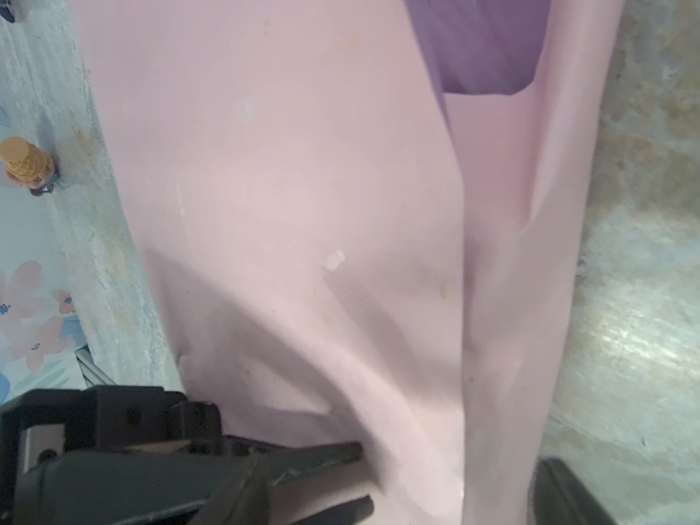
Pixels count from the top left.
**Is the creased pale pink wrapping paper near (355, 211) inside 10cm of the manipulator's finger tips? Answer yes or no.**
Yes.

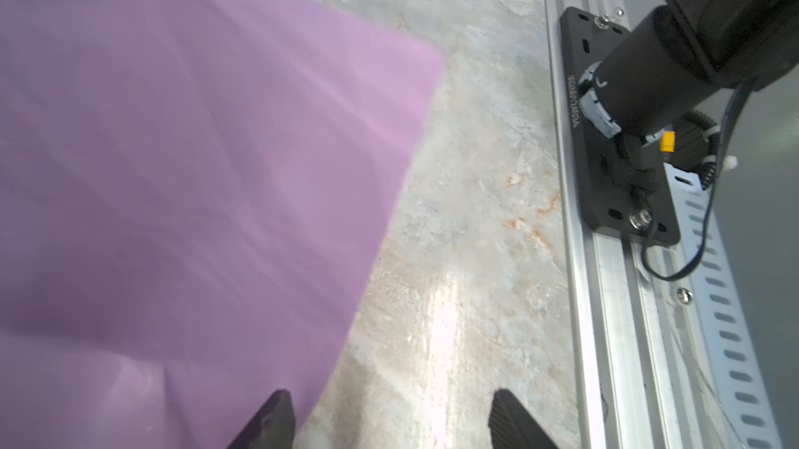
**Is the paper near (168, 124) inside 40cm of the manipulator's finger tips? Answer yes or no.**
Yes.

